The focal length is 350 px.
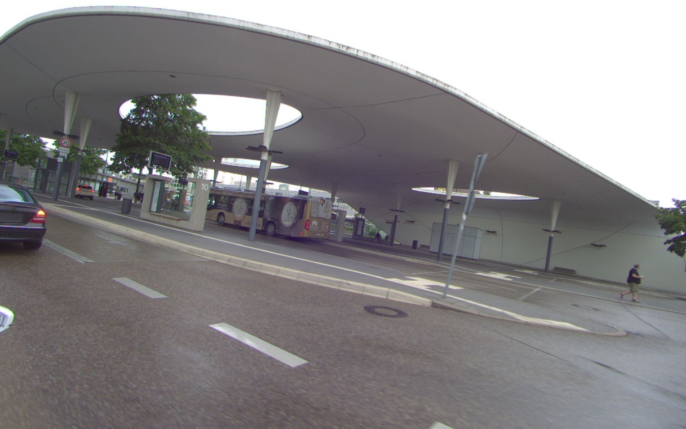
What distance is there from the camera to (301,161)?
1338 inches

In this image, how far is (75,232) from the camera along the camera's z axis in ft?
38.9

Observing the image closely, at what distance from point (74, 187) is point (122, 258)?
95.8 feet

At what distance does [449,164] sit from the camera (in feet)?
79.3

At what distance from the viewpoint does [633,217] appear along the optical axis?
112 ft

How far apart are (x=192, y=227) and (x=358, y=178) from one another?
23.1 metres

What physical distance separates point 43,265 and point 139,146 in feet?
61.7

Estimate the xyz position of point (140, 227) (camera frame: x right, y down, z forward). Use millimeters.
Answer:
(-8888, 131, 15351)

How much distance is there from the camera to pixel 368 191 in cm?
4741

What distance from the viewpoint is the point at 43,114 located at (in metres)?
32.0

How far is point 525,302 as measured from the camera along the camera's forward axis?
36.5 feet

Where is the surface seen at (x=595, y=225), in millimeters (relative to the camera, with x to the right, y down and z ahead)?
(27179, 147, 38274)

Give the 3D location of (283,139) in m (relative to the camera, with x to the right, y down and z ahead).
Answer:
(-4.81, -6.39, 27.82)

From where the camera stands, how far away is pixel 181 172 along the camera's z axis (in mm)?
25840

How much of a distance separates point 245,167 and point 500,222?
34353mm

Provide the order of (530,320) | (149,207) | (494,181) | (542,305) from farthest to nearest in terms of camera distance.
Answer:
(494,181) → (149,207) → (542,305) → (530,320)

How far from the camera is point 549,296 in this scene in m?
14.1

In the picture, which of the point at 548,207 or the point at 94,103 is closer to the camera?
the point at 94,103

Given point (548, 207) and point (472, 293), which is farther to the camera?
point (548, 207)

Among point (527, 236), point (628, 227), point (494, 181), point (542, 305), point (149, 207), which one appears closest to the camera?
point (542, 305)

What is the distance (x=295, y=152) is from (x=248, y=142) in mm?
4429

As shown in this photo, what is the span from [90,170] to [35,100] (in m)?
44.1

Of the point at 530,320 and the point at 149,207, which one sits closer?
the point at 530,320
